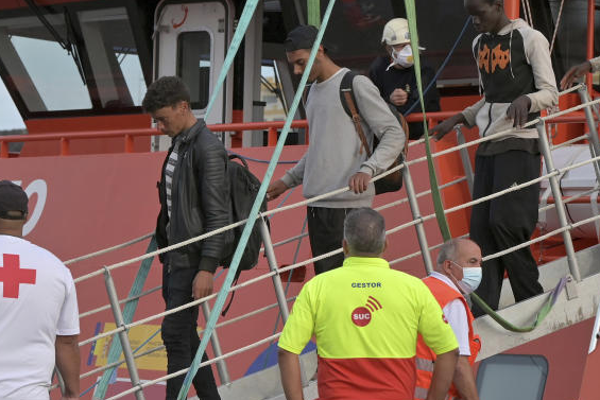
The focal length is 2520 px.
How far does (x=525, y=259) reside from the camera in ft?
43.2

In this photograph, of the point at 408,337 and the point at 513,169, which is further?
the point at 513,169

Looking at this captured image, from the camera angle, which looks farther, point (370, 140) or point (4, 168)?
point (4, 168)

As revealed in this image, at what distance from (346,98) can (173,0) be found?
1117 centimetres

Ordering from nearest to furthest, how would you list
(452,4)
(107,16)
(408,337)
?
(408,337) → (452,4) → (107,16)

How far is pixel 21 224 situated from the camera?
10920 mm

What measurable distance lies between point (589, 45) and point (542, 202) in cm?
209

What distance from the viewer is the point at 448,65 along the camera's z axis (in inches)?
768

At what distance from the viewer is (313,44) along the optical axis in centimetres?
1231

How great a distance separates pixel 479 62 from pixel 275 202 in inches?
192

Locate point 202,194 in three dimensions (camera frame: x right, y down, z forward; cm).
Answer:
(-49, -3, 1254)

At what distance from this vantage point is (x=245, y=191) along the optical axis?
1292 centimetres

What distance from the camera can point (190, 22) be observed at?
2361cm

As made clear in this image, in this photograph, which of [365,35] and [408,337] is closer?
[408,337]

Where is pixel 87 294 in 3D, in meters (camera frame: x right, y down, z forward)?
(-1.65, 0.73, 19.62)

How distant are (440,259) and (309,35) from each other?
166 cm

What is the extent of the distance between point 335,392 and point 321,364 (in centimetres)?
21

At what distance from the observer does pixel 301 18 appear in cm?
2178

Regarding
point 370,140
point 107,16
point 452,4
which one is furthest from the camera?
point 107,16

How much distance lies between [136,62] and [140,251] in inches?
201

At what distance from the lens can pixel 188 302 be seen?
12.6 metres

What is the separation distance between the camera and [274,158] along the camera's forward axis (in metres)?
11.1

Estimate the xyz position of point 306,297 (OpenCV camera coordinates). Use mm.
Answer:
(26, 396, 10226)
